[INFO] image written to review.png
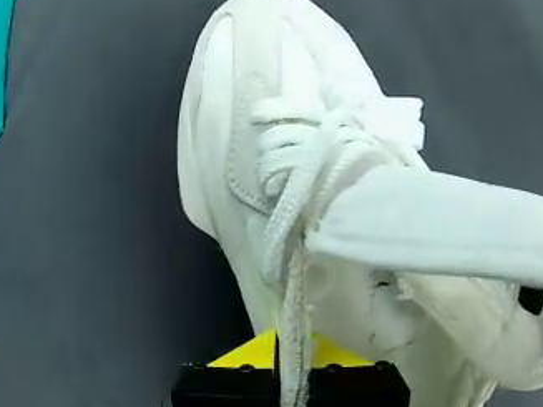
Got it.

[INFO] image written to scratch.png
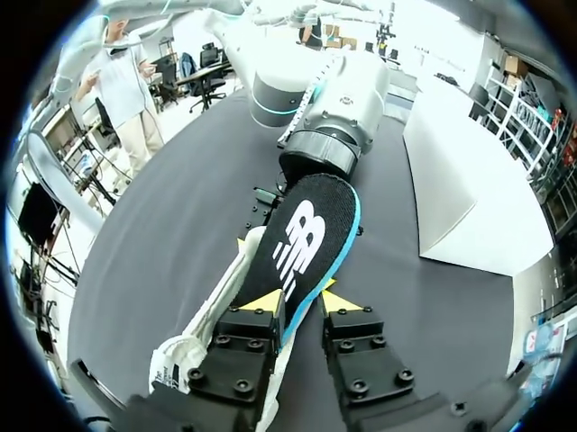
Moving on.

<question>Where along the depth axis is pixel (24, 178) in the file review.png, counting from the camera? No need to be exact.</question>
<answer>About 215 millimetres</answer>
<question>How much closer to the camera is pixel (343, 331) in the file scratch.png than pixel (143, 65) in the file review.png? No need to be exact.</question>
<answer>152 millimetres</answer>
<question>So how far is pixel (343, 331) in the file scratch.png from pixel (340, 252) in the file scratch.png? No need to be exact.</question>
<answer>About 38 millimetres</answer>
